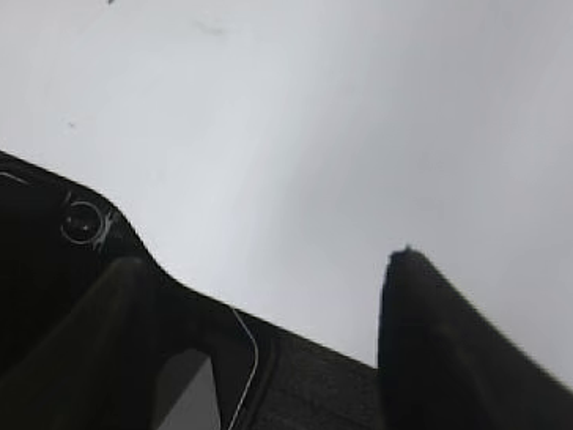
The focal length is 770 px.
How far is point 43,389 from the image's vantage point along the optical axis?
0.272 feet

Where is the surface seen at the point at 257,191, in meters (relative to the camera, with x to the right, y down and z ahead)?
(-0.013, -0.011, 0.349)

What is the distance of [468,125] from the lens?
0.34 m

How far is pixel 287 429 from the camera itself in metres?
1.22

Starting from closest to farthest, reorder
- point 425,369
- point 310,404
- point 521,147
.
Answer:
point 425,369
point 521,147
point 310,404

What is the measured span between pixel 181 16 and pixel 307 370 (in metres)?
0.93

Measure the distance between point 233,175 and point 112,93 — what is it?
0.220 feet

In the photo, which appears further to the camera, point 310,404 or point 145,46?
point 310,404

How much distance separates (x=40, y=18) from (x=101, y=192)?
3.35 inches

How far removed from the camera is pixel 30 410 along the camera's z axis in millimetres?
79

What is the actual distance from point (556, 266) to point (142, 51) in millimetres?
208

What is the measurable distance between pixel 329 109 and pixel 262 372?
3.015 ft

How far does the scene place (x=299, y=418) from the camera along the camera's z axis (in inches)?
47.88

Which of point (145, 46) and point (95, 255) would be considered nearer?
point (145, 46)

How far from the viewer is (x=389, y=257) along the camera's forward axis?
1.131 ft

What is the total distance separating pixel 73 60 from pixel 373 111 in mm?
139

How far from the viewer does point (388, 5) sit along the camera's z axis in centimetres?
34.2

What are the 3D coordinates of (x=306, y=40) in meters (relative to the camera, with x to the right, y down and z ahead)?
(0.009, -0.079, 0.344)

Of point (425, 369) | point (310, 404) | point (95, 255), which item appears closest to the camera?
point (425, 369)

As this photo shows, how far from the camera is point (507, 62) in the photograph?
34.1cm

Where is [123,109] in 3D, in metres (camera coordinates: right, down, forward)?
(-0.074, -0.048, 0.349)

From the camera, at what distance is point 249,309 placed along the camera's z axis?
1.148 feet

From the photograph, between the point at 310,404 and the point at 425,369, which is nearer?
the point at 425,369
